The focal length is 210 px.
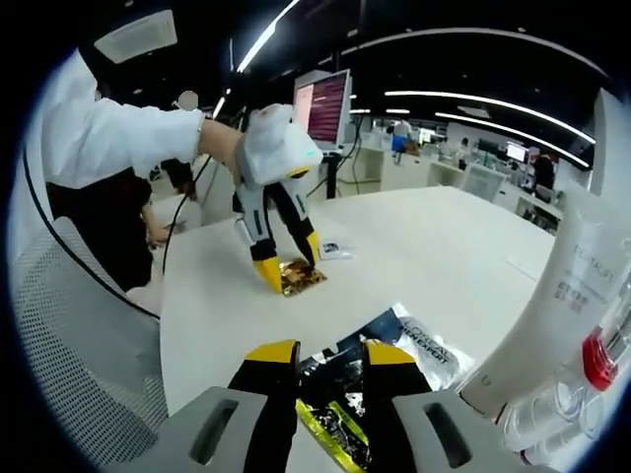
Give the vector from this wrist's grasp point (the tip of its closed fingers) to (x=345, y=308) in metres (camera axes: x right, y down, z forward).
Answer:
(0.010, 0.016, 0.103)

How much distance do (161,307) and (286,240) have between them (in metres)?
0.235

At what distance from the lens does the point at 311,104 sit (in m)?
0.596

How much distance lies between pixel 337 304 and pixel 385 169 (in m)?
2.935

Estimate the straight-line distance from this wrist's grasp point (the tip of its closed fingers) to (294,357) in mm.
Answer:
51

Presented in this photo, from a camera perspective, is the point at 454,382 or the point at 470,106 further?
the point at 470,106

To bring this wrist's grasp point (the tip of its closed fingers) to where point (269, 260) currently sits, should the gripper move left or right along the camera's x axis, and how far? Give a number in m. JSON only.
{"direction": "left", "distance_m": 0.075}

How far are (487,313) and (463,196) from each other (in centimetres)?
74.0

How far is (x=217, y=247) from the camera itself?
1.100ft

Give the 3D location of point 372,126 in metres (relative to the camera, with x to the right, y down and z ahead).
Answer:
(1.155, -3.043, 4.607)

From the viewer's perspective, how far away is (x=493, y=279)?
273 mm

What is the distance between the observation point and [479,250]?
35.6cm

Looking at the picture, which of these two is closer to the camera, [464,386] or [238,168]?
[464,386]

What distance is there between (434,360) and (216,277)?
0.290m

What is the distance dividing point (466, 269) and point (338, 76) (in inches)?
22.87

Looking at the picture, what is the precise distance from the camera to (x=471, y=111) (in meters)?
3.391

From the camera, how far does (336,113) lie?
0.491 metres

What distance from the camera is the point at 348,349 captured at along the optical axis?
17.9cm

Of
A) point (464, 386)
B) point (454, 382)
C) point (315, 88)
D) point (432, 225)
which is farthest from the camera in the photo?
point (315, 88)

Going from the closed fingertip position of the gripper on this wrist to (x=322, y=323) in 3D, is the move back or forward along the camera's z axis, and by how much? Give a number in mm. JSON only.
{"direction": "forward", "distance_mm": 83}

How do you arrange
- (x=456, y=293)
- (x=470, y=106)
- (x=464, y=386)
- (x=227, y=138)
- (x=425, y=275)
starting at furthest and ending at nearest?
(x=470, y=106) > (x=425, y=275) > (x=456, y=293) > (x=227, y=138) > (x=464, y=386)

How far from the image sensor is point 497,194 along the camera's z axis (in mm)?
1364

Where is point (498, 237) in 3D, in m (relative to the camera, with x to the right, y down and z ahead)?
(0.458, -0.022, 0.420)

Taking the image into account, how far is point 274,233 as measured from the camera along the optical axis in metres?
0.389

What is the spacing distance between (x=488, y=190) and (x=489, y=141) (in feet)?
11.693

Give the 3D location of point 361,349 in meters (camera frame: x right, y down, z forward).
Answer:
(0.033, 0.098, 0.179)
